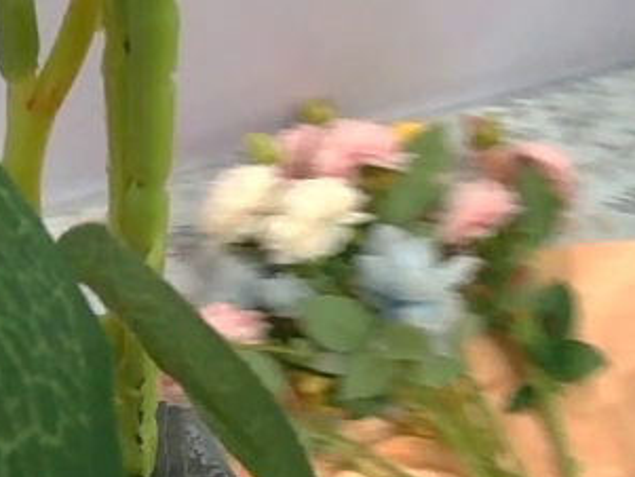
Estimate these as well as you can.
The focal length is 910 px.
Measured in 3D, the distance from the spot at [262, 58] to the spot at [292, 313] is 22 centimeters.
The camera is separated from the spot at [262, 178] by 64 centimeters.
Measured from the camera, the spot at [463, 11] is 77 centimeters away.
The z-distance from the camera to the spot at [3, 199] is 6 centimeters.
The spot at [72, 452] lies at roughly 6 centimeters from the camera.
